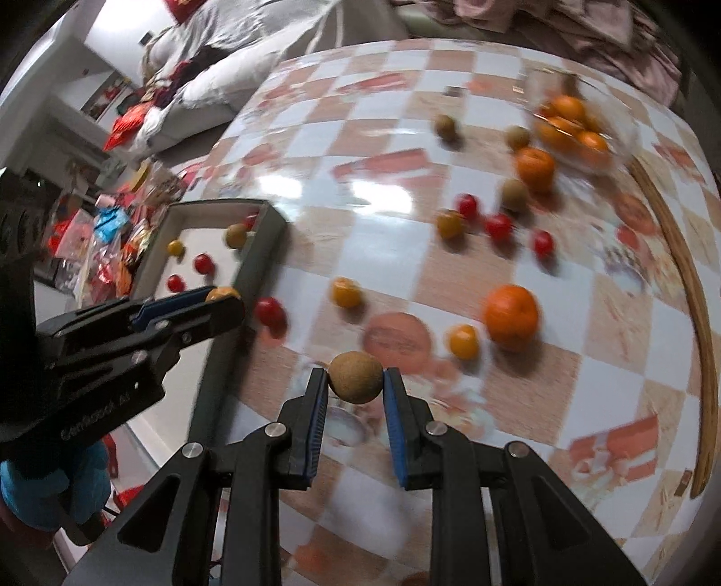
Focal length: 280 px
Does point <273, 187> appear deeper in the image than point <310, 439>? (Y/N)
Y
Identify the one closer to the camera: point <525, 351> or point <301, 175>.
Point <525, 351>
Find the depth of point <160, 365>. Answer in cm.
About 8.7 centimetres
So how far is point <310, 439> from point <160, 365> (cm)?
About 6.6 centimetres
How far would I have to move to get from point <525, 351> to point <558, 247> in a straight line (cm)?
About 8.4 centimetres
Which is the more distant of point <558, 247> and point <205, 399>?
Point <205, 399>
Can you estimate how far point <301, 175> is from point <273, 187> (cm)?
About 3.7 centimetres
